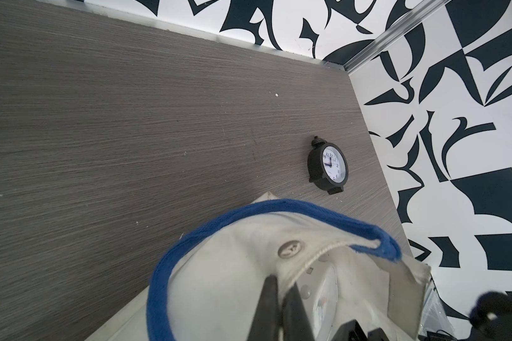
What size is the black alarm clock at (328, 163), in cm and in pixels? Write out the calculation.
True span ≈ 10.9 cm
Edge pixels: (322, 189), (333, 143)
Span in pixels = sqrt((333 - 322)^2 + (189 - 143)^2) = 47 px
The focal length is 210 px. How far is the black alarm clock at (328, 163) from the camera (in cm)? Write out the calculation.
Distance = focal length * true span / span in pixels = 210 * 10.9 / 47 = 48.7 cm
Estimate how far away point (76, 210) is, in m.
0.24
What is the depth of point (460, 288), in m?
0.67
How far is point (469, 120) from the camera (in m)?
0.60
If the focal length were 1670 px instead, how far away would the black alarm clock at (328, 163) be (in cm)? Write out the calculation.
Distance = focal length * true span / span in pixels = 1670 * 10.9 / 47 = 387.3 cm
